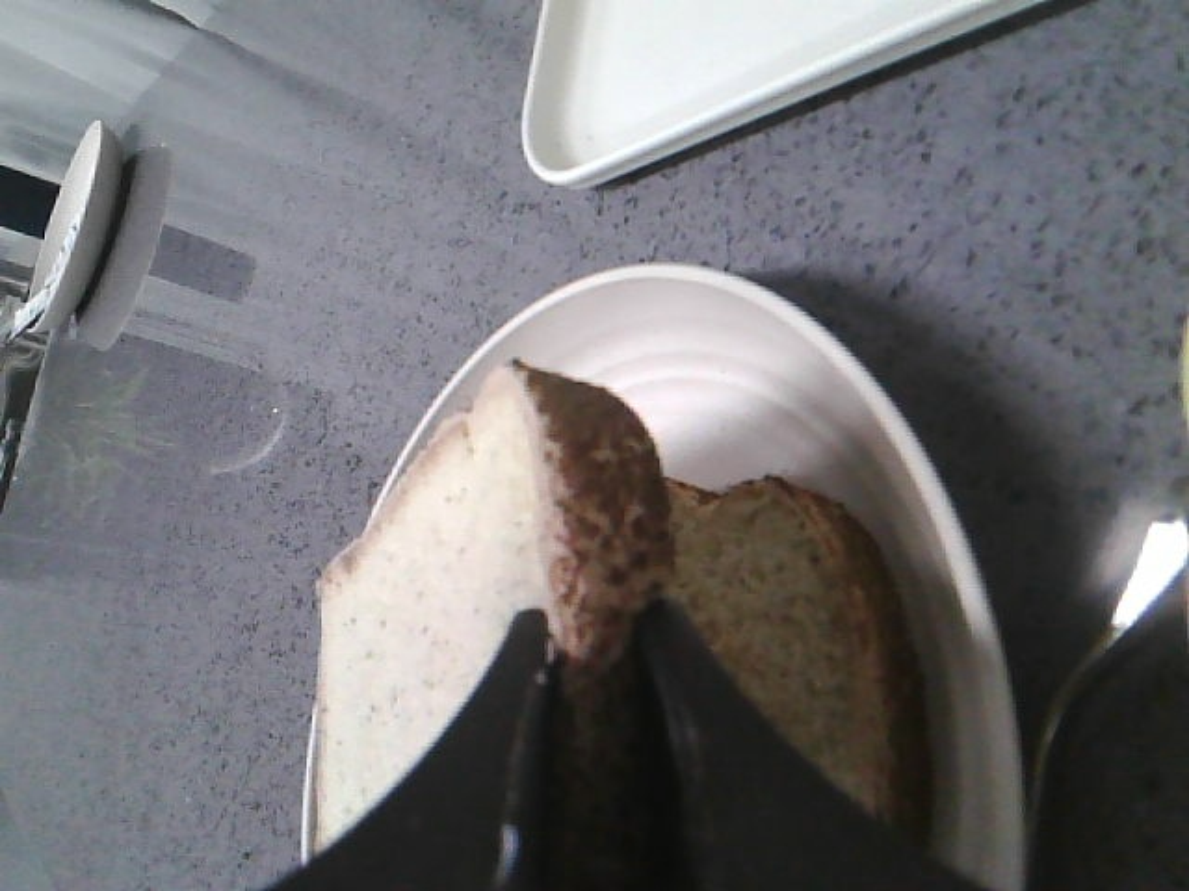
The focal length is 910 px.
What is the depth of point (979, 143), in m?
0.171
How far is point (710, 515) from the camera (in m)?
0.172
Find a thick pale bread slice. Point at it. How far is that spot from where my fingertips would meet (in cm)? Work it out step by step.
Where the fingertips would meet: at (612, 674), depth ≈ 11.7 cm
Thick pale bread slice: at (783, 583), depth ≈ 15.5 cm
Ahead = object depth − fingertip depth = 15.5 − 11.7 = 3.8 cm
Right of the fingertips ≈ 3.0 cm
Down from the fingertips ≈ -0.5 cm
Straight-line distance = √(ahead² + right² + down²) = √(3.8² + 3.0² + (-0.5)²) = 4.9 cm
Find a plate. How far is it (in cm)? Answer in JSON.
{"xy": [745, 390], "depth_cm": 18.0}
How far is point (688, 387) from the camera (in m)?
0.193
